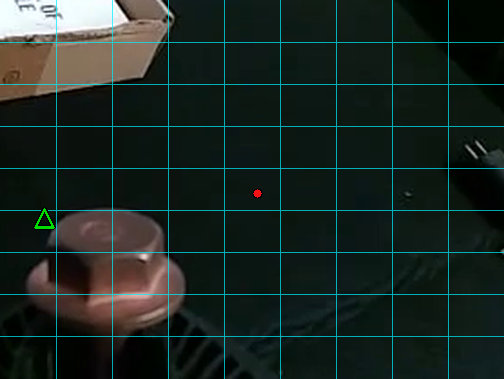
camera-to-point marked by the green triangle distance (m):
0.391
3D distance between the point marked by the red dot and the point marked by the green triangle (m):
0.130
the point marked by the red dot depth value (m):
0.469
